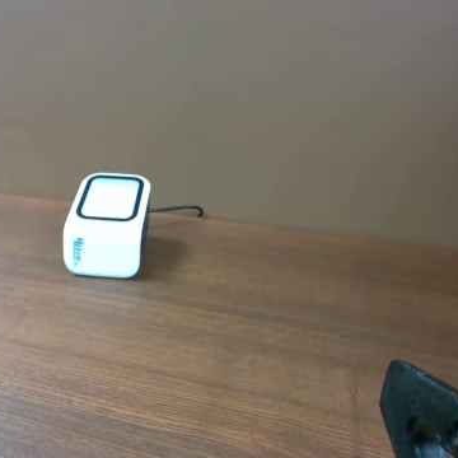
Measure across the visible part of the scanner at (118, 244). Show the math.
True size ~ 13.0 cm
Edge pixels: (101, 277), (150, 185)
Size in the image = sqrt((150 - 101)**2 + (277 - 185)**2) = 104 px
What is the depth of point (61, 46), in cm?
58.9
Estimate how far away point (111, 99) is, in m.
0.606
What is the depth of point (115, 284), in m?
0.469
